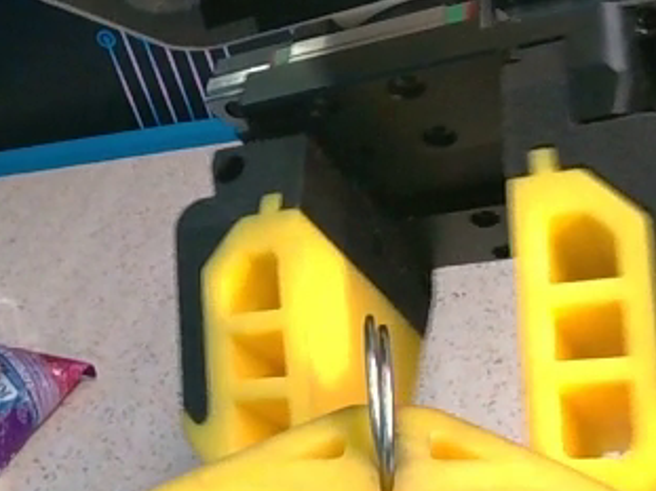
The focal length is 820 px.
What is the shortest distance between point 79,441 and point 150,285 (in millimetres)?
132

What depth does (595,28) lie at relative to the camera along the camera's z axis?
121 millimetres

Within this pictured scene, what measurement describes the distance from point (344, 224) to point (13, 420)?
0.38m

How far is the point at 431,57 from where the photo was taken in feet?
0.44

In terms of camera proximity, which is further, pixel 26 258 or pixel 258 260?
pixel 26 258

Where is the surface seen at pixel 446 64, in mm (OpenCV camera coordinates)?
(19, -30, 131)

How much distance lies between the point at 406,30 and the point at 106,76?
27.35 inches

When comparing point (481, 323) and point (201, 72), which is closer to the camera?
point (481, 323)

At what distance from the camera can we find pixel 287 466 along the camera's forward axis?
79 mm

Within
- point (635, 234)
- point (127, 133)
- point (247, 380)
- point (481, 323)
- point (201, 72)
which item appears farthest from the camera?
point (127, 133)

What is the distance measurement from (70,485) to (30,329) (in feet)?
0.51

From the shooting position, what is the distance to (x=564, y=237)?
0.12 meters

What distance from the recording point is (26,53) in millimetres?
786

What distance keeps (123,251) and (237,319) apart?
504 mm

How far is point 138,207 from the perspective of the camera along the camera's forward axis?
67.2 centimetres

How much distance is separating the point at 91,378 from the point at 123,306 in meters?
0.07

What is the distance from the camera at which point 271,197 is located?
14.3cm

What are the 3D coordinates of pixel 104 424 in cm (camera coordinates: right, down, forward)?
(-12.5, 9.9, 48.1)

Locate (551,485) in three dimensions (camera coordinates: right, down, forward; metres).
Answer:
(0.020, 0.021, 0.075)

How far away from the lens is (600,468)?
11.0 cm

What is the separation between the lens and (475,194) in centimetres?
16.5

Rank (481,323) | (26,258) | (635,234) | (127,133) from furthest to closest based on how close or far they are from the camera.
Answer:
1. (127,133)
2. (26,258)
3. (481,323)
4. (635,234)

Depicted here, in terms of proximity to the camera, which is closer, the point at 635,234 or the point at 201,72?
the point at 635,234
